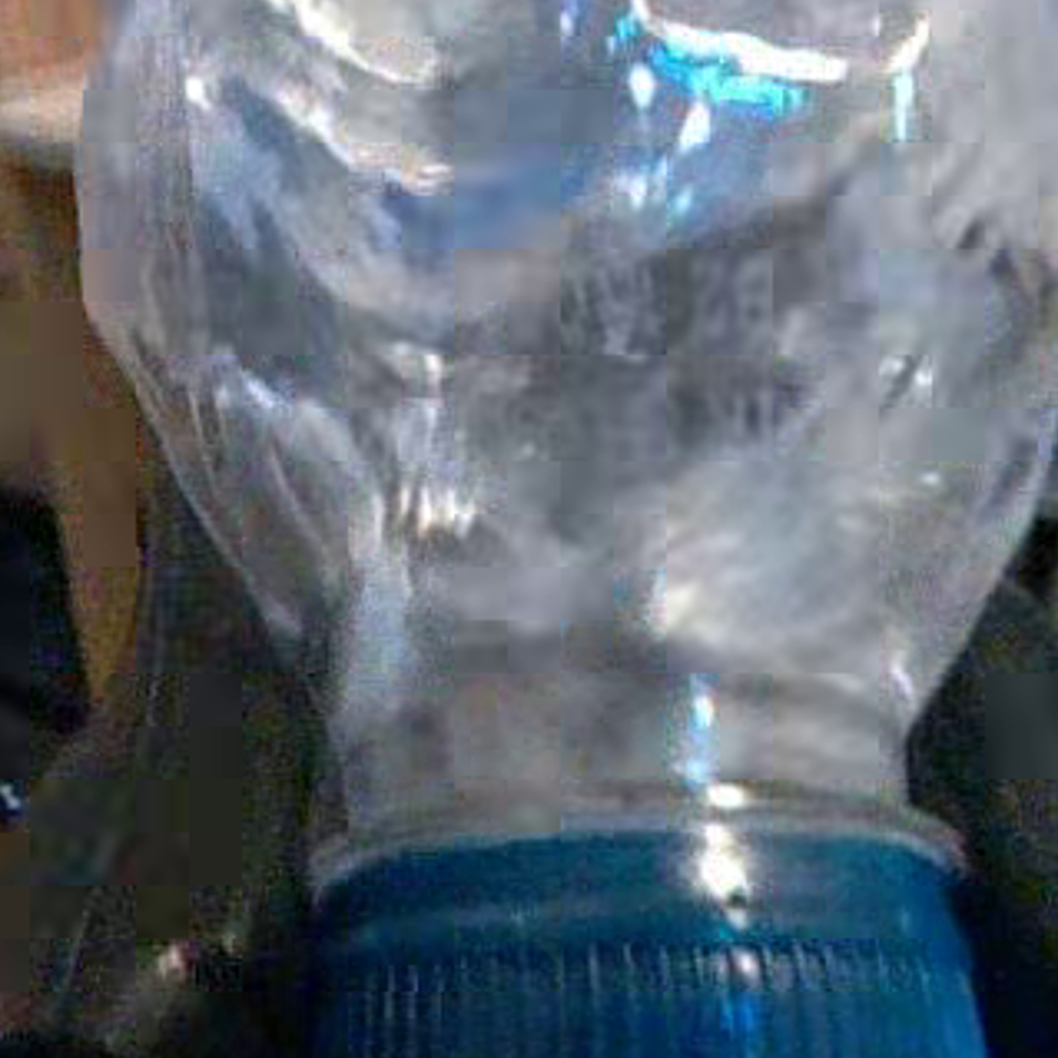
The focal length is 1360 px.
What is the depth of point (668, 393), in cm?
6.6
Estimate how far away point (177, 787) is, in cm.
6.2
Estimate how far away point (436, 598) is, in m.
0.065
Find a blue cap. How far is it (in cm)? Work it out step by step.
Location: (495, 1046)
Endpoints: (316, 994), (970, 994)
Apparent size = 970 - 316 = 654 px
True size ≈ 2.9 cm
Distance from the camera = focal length * true size / apparent size = 1360 * 2.9 / 654 = 6.0 cm
